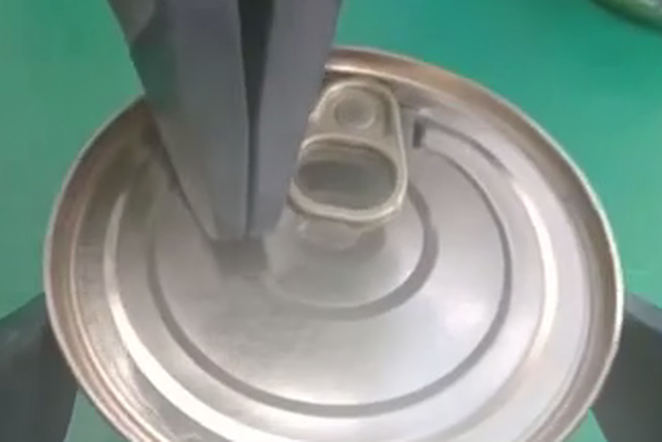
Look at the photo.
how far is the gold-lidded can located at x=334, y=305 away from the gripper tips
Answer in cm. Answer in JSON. {"answer_cm": 1.7}
